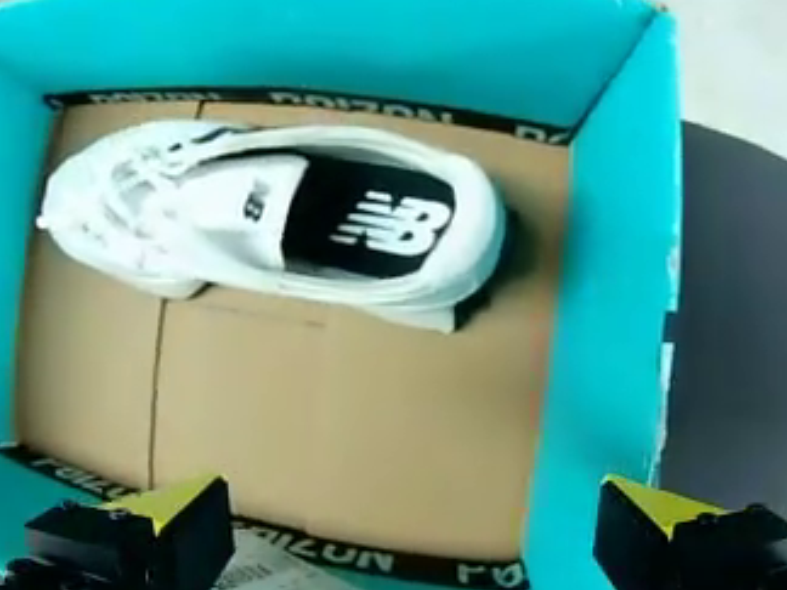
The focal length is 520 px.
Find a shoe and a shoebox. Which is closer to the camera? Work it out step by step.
Shoe: at (360, 217), depth ≈ 26.3 cm
Shoebox: at (426, 464), depth ≈ 30.2 cm
Depths: 26.3 < 30.2
Closer: shoe
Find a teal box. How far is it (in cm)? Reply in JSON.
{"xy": [535, 57], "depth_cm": 21.4}
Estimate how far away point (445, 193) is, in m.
0.26
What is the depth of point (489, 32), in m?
0.20
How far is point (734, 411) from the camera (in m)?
0.30
